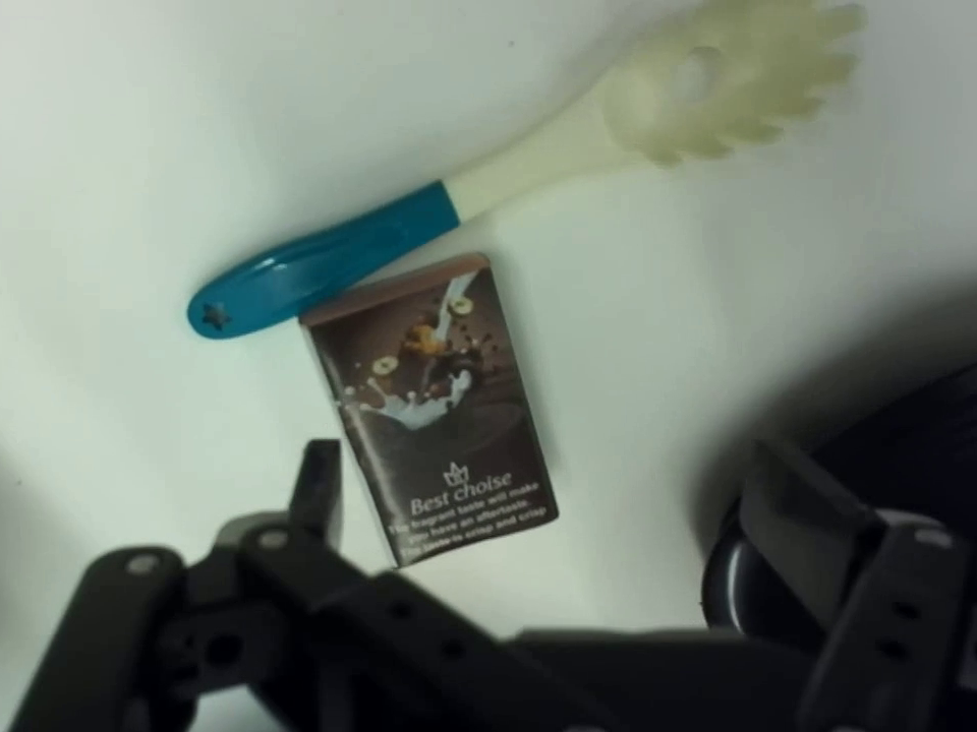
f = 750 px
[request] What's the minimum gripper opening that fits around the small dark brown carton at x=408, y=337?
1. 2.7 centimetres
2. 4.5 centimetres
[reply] 2. 4.5 centimetres
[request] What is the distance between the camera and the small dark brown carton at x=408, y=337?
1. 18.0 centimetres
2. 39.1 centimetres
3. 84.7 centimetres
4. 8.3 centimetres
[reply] 1. 18.0 centimetres
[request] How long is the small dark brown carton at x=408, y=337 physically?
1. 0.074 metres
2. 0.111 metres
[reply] 1. 0.074 metres
